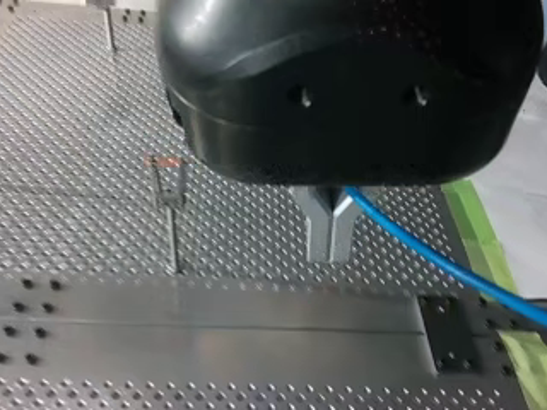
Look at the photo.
The camera is separated from pixel column 72, row 36 by 96.1cm.
Pixel column 146, row 243 sits 64.3cm from the camera.
The distance from the camera to pixel column 132, row 233 is 65.3cm.
Taking depth into account, pixel column 322, row 366 and pixel column 505, row 166 are 48.1cm apart.
A straight line from pixel column 72, row 36 to pixel column 146, row 243 would be 51.5cm long.
The estimated depth of pixel column 428, row 216 from the camera is 72.4cm.
